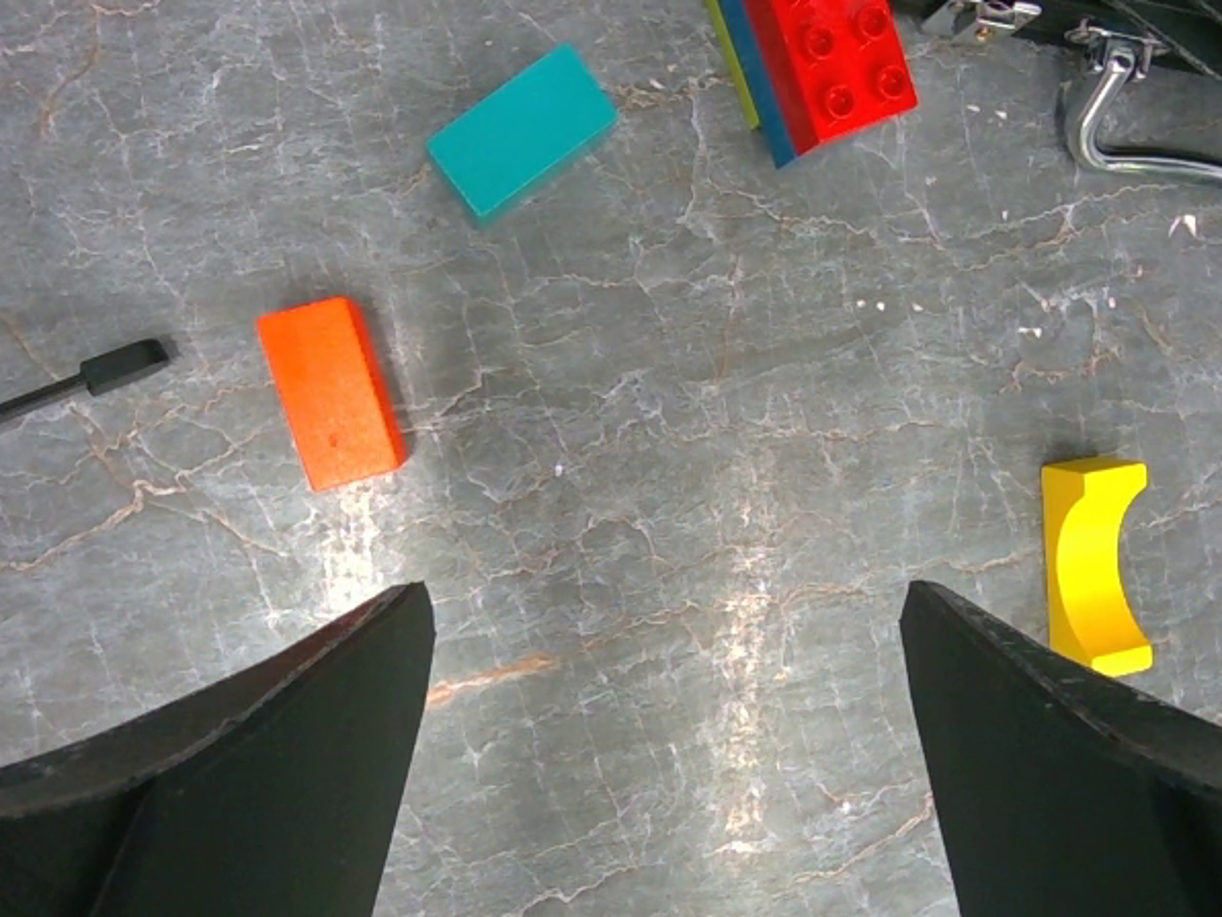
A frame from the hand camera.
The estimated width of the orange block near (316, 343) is three centimetres.
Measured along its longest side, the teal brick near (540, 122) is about five centimetres.
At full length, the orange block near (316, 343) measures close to five centimetres.
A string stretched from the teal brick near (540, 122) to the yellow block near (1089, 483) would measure twenty-one centimetres.
